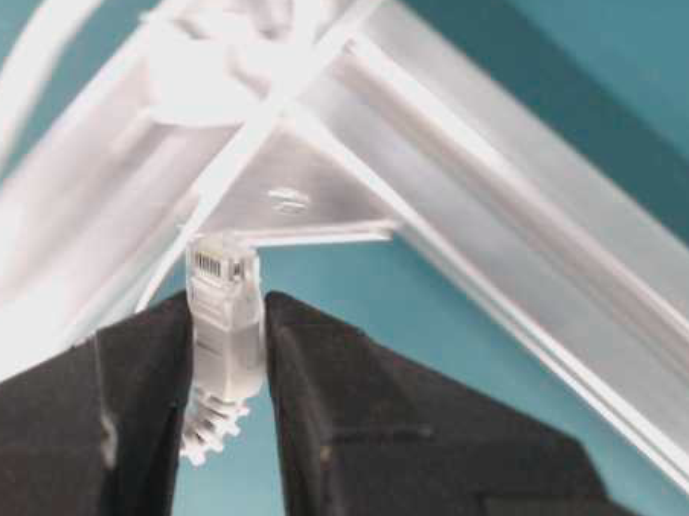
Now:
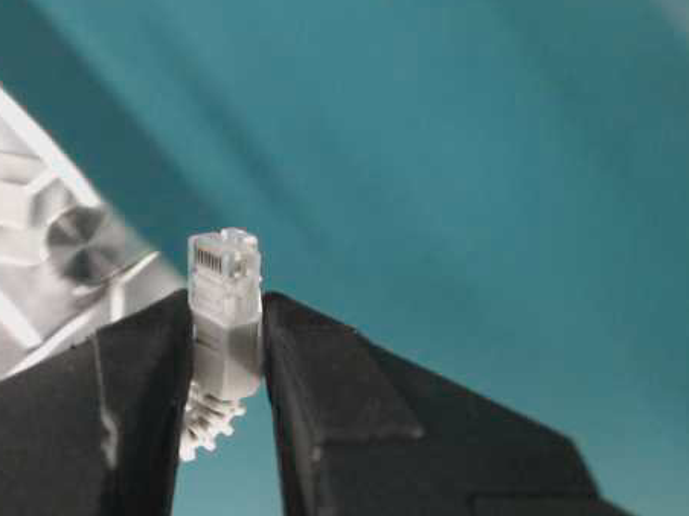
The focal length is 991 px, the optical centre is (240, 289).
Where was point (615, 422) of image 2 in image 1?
out of view
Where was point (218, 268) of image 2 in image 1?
moved
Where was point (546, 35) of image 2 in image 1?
out of view
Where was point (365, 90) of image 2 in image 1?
out of view
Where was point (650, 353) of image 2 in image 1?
out of view
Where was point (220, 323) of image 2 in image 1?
moved
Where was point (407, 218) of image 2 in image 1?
out of view
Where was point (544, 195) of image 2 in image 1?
out of view
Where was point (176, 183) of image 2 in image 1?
out of view
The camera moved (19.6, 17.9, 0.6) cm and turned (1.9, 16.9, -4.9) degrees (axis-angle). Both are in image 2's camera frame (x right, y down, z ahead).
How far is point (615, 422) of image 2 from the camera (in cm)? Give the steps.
Match in image 1: out of view, so can't triangulate
Depth ≈ 23.7 cm
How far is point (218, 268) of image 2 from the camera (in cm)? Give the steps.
Match in image 1: it moved, so can't triangulate
Depth ≈ 15.4 cm
